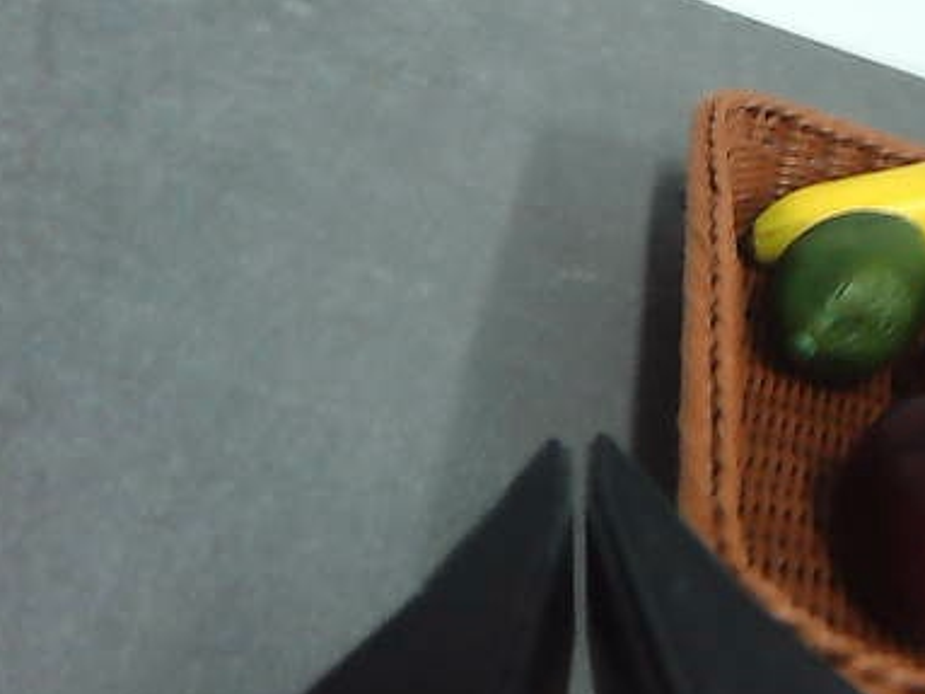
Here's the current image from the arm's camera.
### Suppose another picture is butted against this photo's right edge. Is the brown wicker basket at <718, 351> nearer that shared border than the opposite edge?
yes

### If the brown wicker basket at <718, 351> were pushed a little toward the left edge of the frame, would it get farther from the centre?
no

